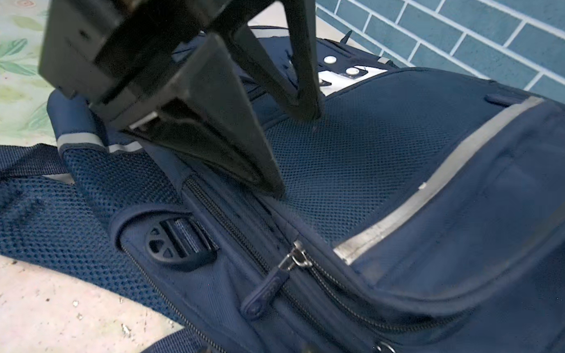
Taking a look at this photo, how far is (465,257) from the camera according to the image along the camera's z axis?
0.127 metres

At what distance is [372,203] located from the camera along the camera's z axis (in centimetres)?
14.9

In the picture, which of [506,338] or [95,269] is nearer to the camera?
[506,338]

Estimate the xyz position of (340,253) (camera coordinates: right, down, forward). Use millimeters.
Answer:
(26, 33, 127)

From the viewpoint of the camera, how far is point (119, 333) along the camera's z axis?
14.9 cm

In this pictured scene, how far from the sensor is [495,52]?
1.630 feet

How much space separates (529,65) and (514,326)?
1.585 ft

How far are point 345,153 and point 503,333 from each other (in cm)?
10.8

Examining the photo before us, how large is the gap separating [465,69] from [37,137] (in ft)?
2.055

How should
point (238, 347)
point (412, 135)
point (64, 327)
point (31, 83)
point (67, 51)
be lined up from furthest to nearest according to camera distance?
point (31, 83)
point (412, 135)
point (64, 327)
point (238, 347)
point (67, 51)

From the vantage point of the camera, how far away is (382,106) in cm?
22.1

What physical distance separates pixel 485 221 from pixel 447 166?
0.119 feet

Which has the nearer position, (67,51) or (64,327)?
(67,51)

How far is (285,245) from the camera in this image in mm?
141

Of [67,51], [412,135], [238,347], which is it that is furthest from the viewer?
[412,135]

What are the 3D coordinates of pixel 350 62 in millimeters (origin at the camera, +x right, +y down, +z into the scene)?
(78, -124, 349)

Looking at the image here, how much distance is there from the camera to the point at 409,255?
0.419 ft

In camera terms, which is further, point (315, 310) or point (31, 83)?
point (31, 83)

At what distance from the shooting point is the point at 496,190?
0.514 ft

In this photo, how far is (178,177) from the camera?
165 millimetres

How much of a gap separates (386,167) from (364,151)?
17mm

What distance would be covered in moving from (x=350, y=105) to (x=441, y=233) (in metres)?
0.115

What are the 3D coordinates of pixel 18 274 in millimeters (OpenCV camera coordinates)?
(-167, 58, 153)
